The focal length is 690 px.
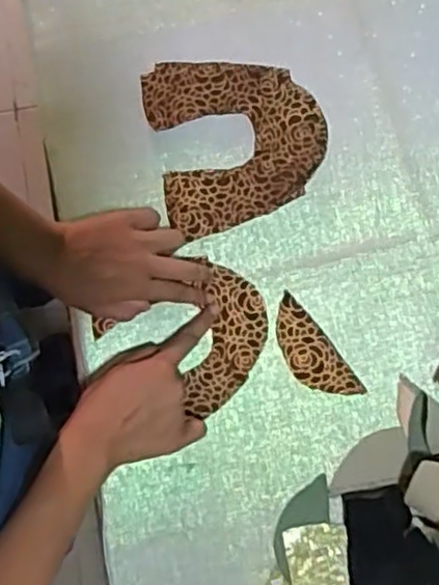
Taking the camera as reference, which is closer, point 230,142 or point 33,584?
point 33,584

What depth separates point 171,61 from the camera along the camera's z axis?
63.3 centimetres

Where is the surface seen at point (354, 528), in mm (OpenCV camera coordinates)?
(114, 190, 636)

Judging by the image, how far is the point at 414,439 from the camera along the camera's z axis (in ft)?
2.099

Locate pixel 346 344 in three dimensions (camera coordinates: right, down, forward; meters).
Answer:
(0.114, 0.043, 0.644)

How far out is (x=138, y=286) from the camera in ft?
1.920

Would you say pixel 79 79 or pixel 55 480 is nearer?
pixel 55 480

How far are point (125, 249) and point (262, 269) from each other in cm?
13.7

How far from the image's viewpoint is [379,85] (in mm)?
639

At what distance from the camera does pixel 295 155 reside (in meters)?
0.623

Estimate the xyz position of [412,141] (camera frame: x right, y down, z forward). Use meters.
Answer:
(0.184, -0.143, 0.640)

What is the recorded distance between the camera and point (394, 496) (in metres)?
0.632

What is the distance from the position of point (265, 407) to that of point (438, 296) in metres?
0.186

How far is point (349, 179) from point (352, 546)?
0.311 m

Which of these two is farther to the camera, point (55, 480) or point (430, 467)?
point (430, 467)

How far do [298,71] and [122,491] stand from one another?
40.6cm

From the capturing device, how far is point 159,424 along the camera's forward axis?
0.570 m

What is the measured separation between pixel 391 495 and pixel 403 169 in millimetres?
282

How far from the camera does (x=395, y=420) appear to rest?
64.6 centimetres

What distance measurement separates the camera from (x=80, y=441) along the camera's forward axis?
1.778ft

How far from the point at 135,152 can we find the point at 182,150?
0.143 feet
